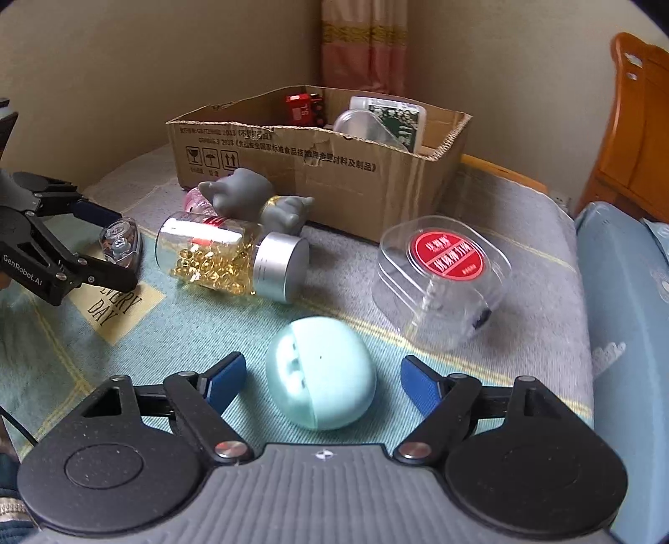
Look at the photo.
Prompt: Can you tell how far the surface at <561, 259> is from the camera? Round it. Answer in a sentence.
Response: The distance from the camera to the surface at <561, 259> is 24 centimetres.

Prompt: How far do you reckon the surface at <188, 169> is from the surface at <264, 39>? Round it. Answer in a sentence.
Response: In the real scene, the surface at <188, 169> and the surface at <264, 39> are separated by 53 centimetres, point to point.

Prompt: Give me the difference in range between the surface at <264, 39> and the surface at <373, 355>, the first being farther. Round it. Answer in a sentence.
Response: Relative to the camera, the surface at <264, 39> is deeper than the surface at <373, 355> by 38 centimetres.

Prompt: The surface at <82, 181> and the surface at <352, 47>: which of them is farther from the lens? Answer in a sentence.
Response: Comparing the surface at <82, 181> with the surface at <352, 47>, the object at greater depth is the surface at <352, 47>.

Prompt: Which is more close to camera, the surface at <297, 404> or the surface at <188, 169>? Answer in a sentence.
Response: Of the surface at <297, 404> and the surface at <188, 169>, nearest the camera position is the surface at <297, 404>.

Prompt: what's the real distance the surface at <297, 404> to the surface at <373, 355>
Round it. Answer in a sentence.
Response: From the surface at <297, 404> to the surface at <373, 355> it is 6 centimetres.

